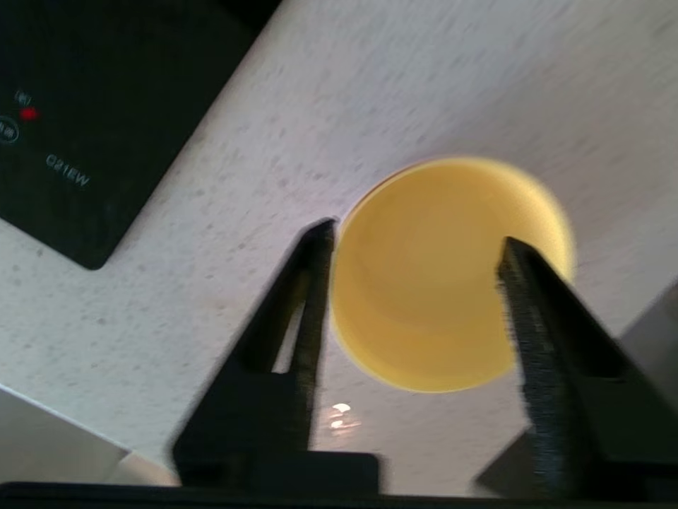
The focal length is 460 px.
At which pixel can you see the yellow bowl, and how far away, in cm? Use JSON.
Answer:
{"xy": [444, 276], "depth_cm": 24.8}

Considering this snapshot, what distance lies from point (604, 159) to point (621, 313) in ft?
0.327

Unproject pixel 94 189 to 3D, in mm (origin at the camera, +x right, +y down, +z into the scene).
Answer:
(-129, -34, 255)

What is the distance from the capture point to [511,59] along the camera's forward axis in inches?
9.05

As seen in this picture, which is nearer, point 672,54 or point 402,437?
point 672,54

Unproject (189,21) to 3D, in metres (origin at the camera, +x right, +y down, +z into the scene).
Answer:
(-0.072, -0.113, 0.229)

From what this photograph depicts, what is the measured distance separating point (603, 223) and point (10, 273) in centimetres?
33.8

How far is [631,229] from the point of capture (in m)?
0.251

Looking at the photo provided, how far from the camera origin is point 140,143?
0.815 ft

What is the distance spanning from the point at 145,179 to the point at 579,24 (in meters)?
0.238

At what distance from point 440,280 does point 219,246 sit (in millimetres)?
128

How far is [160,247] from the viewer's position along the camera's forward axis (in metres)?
0.271

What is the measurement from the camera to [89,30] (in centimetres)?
22.8

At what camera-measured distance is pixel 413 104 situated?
24.5 cm

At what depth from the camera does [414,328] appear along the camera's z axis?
241 millimetres

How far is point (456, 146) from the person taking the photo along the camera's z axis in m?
0.251
